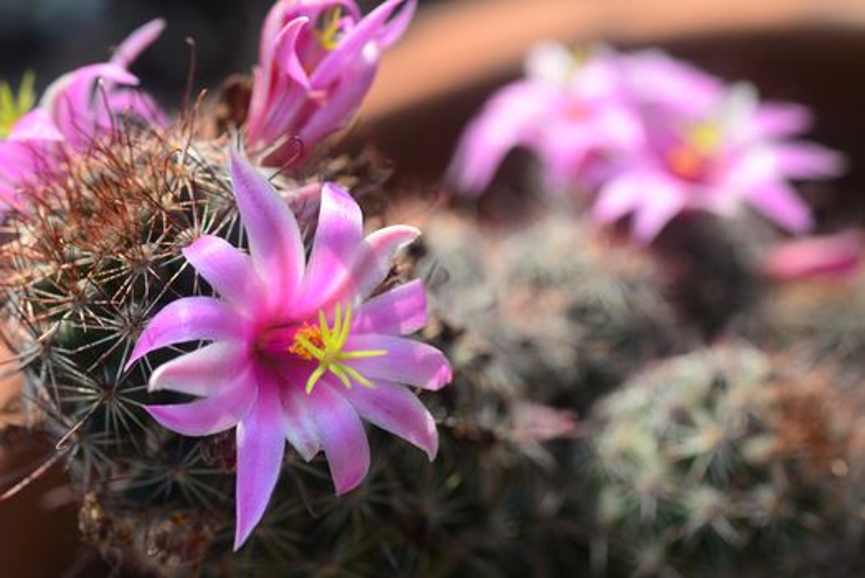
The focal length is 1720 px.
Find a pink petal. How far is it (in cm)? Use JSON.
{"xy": [258, 461], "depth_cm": 13.7}
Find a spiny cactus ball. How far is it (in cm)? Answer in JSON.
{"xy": [547, 306], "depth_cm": 21.8}
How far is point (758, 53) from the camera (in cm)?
28.4
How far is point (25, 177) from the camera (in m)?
0.159
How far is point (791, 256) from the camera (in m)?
0.243
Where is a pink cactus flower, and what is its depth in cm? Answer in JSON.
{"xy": [297, 342], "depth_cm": 14.2}
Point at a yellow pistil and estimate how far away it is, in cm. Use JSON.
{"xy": [330, 349], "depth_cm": 14.1}
